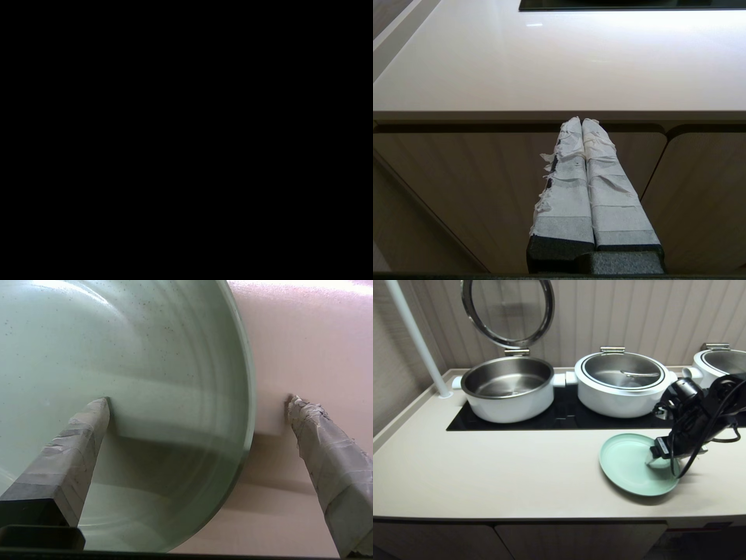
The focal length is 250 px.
(1) Is the bare counter @ x=339, y=338 less than 7 centimetres away from where the picture was taken?
Solution: Nope
(2) Of the point at x=137, y=466 and the point at x=87, y=360, which sits deeper in the scene?
Solution: The point at x=137, y=466 is the farther one.
(3) Range to the dish @ x=87, y=357? A rough figure will do.
Solution: Looks like 13 centimetres.
(4) How much distance separates the camera from the point at x=106, y=502? A rough figure will do.
Solution: Its depth is about 16 centimetres.
(5) the depth at the point at x=162, y=430? A rough figure will do.
Solution: The camera is 14 centimetres from the point at x=162, y=430.
(6) Estimate the distance between the camera and the point at x=133, y=334. A rough figure will do.
Solution: 12 centimetres.
(7) How far is the point at x=227, y=373 from me, looking through this camera? A rough figure will do.
Solution: I'd say 12 centimetres.
